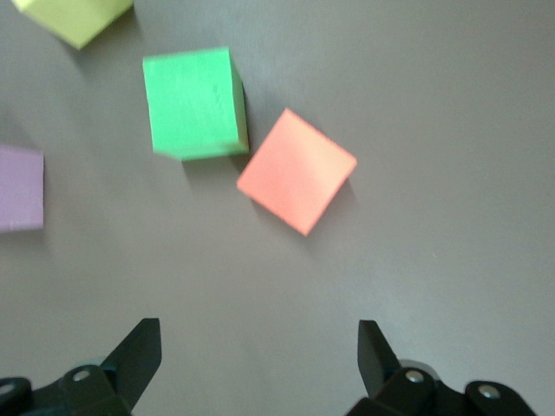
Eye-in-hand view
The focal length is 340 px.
Jaw opening for the orange block at [297, 170]? 6.1cm
What's the range from the camera to the green block at [192, 103]? 22.8cm
Find the depth of the lilac-pink cube at [19, 187]. 26.5cm
